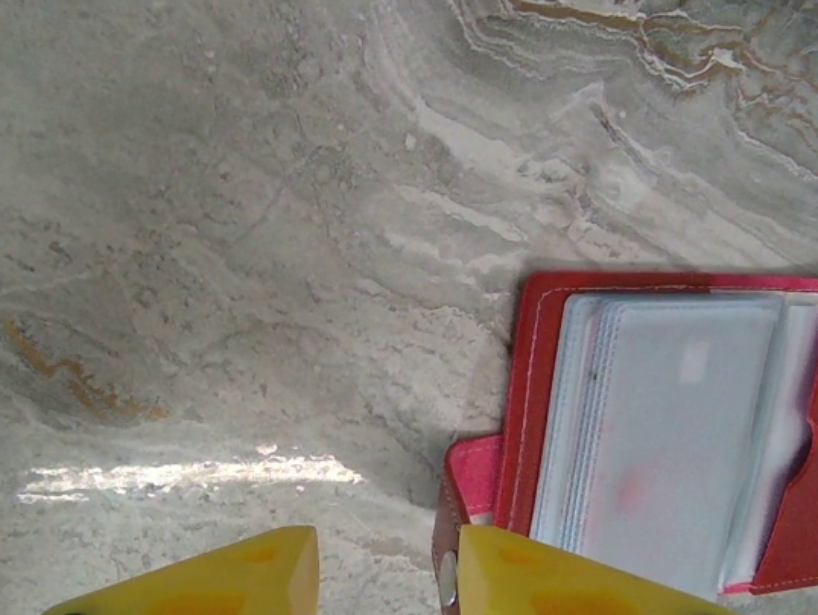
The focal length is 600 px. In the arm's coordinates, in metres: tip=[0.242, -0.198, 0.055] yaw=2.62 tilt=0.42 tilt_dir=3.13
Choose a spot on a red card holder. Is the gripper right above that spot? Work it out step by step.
Red card holder: pixel (814, 545)
Spot straight below the gripper: (316, 448)
Error right in the image: about 0.166 m
Error up in the image: about -0.059 m
Image right, in the arm's axes = (cos(yaw), sin(yaw)) = (cos(2.62), sin(2.62)) = (-0.867, 0.498)
Image up, in the arm's axes = (-sin(yaw), cos(yaw)) = (-0.498, -0.867)
Move = error right * image right + error up * image up = 0.166 * (-0.867, 0.498) + (-0.059) * (-0.498, -0.867) = (-0.115, 0.134) m
Goal = tip + move = (0.242, -0.198) + (-0.115, 0.134) = (0.127, -0.064) m
Length of the move = sqrt((-0.115)^2 + 0.134^2) = 0.177 m
Lined up (within 0.02 m)? 0.177 >= 0.02, so no
